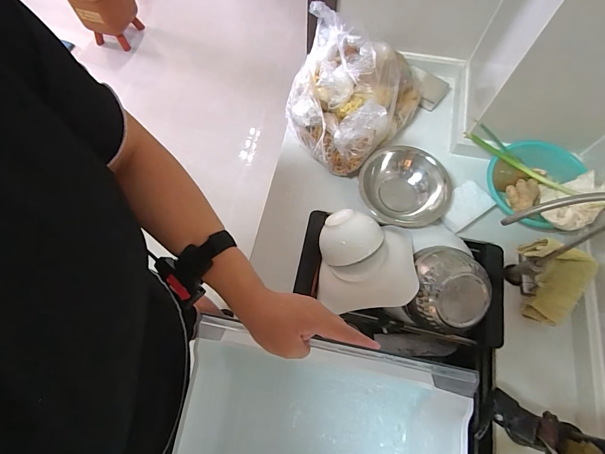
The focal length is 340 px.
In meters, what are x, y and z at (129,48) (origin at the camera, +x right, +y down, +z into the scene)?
(-1.014, -1.044, 1.933)

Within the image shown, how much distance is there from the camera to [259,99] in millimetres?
2002

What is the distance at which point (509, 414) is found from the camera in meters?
0.510

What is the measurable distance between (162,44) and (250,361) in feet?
6.985

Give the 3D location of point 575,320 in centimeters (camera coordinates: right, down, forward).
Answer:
(44.8, 15.3, 59.0)

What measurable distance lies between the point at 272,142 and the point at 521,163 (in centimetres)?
131.8

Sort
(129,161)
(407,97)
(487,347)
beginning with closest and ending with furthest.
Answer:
(129,161)
(487,347)
(407,97)

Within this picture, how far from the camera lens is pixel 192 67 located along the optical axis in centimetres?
204.6

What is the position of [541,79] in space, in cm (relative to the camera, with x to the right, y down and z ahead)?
(39.7, -24.7, 58.5)

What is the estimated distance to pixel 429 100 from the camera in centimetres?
78.9

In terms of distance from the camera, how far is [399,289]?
577mm

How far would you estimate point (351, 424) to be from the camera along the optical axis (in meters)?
0.558

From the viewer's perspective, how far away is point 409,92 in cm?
76.2

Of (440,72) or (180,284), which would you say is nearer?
(180,284)

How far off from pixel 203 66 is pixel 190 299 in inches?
79.44

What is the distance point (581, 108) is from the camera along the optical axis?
591 mm

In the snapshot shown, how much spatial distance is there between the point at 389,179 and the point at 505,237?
0.249 metres

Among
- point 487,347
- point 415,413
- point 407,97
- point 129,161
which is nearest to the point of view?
point 129,161

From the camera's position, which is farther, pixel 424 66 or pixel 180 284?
pixel 424 66

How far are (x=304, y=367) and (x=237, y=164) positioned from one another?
4.404 ft

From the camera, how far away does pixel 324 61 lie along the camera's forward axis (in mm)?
731

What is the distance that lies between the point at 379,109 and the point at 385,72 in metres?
0.191

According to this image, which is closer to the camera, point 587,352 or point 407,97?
point 587,352
